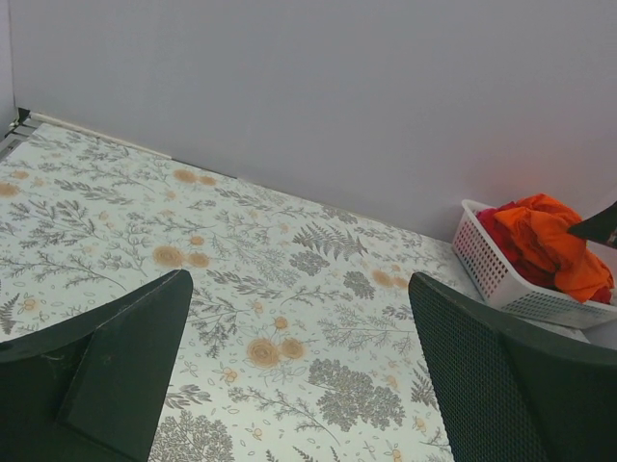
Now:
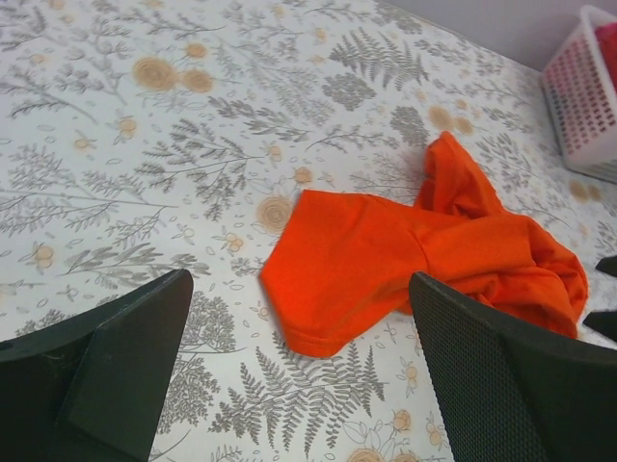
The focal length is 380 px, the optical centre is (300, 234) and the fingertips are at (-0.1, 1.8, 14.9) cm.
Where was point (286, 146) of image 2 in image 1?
[266, 302]
